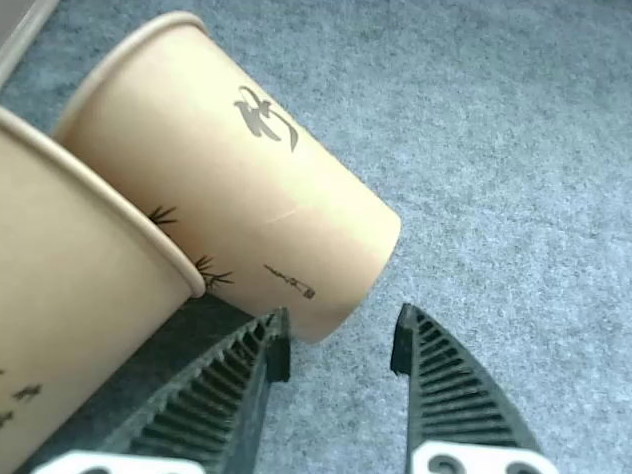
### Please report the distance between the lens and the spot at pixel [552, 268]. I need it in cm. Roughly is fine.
Around 22 centimeters.

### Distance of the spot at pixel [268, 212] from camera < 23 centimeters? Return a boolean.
True

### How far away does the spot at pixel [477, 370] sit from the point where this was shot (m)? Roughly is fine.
Around 0.10 meters.

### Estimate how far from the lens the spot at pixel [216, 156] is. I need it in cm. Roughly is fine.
Around 12 centimeters.

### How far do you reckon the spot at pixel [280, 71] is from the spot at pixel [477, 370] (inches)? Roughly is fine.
Around 7 inches.

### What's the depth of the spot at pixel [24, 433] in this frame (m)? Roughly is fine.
Around 0.10 meters.

